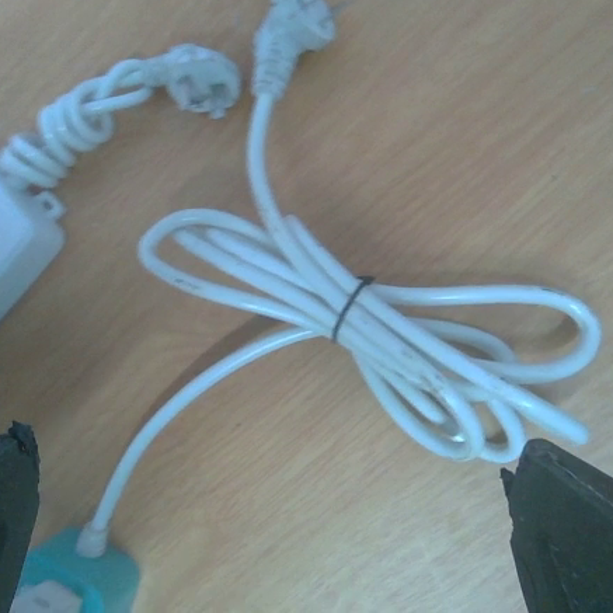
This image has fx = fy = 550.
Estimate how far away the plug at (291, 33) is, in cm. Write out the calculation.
Actual size ≈ 3.4 cm
Edges: (257, 32), (334, 35)
Size in the image = √((334 - 257)² + (35 - 32)²) = 77 px
Distance = focal length × actual size / size in the image = 550 × 3.4 / 77 = 24.3 cm
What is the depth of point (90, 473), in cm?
27.1
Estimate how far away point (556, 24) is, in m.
0.227
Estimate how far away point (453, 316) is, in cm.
22.9
